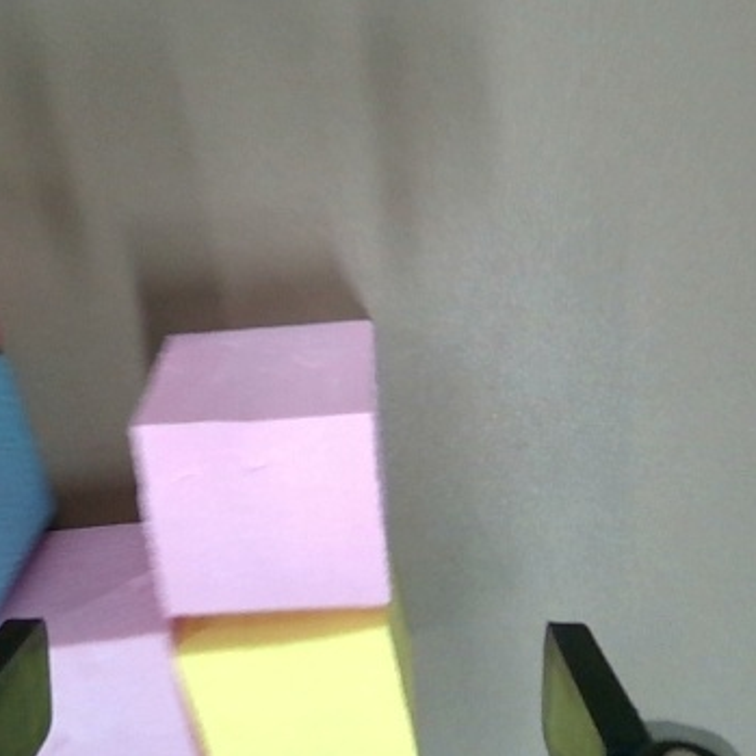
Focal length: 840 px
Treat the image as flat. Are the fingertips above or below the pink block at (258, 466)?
Below.
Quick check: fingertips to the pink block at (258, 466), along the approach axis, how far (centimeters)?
3.7 cm.
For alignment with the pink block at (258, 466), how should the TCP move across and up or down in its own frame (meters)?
Left: 0.011 m, up: 0.032 m.
